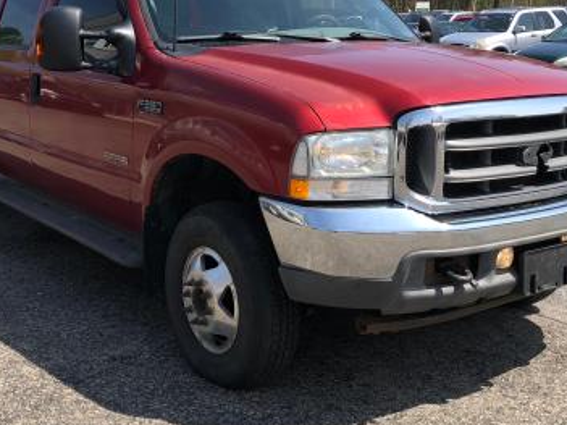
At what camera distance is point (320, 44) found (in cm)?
422

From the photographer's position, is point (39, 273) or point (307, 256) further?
point (39, 273)

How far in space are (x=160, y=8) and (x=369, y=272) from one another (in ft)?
6.13

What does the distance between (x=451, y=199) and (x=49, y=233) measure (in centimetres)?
388

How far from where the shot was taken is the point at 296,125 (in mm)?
3200

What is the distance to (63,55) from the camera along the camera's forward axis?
13.0ft

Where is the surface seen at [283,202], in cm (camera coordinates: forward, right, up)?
(325, 0, 4)

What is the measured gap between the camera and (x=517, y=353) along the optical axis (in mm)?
4228

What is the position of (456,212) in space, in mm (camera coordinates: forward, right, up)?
(3307, 646, 1)

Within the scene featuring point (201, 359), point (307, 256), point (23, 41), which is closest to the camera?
point (307, 256)

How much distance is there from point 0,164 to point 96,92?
1.71 metres

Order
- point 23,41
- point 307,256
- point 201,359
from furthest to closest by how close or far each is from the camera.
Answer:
1. point 23,41
2. point 201,359
3. point 307,256

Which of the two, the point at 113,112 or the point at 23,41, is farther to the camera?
the point at 23,41

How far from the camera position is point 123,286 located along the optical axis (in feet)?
17.0

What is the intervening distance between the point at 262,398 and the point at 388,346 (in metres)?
0.88

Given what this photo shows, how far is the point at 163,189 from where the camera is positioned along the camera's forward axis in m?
3.96

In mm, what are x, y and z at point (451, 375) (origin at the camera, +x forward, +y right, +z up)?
(3974, 745, -721)

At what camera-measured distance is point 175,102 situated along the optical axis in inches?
149

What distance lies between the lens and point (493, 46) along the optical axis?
20877 millimetres

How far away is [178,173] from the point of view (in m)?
3.88

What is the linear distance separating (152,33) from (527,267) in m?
2.01

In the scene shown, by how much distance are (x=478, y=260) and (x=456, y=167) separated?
36 cm

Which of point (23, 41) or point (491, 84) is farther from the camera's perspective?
point (23, 41)
